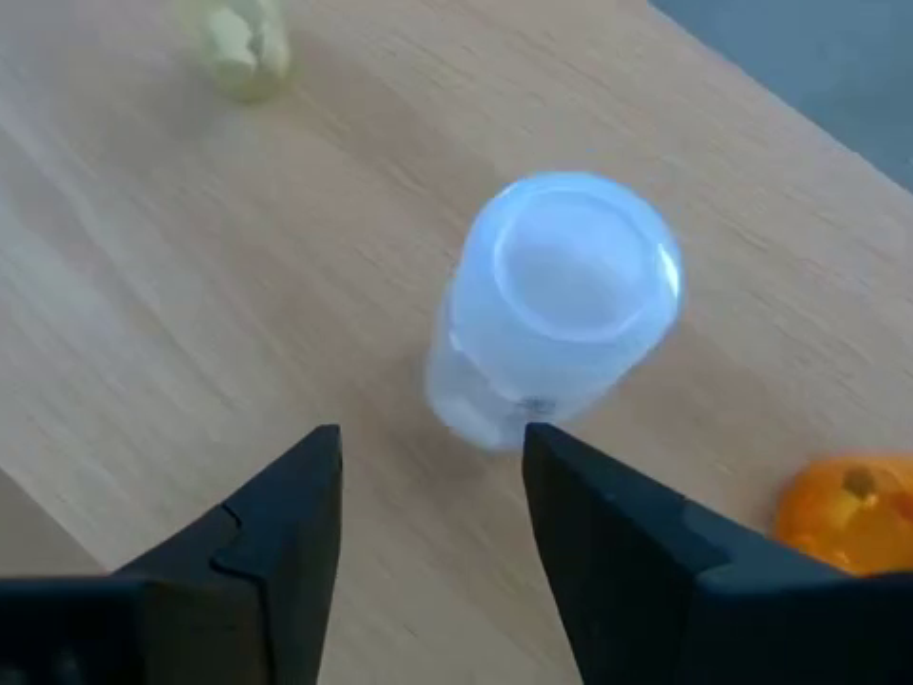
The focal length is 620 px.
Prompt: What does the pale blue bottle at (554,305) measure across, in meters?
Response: 0.033

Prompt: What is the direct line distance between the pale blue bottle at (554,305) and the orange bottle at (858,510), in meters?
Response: 0.096

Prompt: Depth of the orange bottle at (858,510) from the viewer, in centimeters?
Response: 13.1

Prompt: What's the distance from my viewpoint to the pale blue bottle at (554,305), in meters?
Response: 0.091

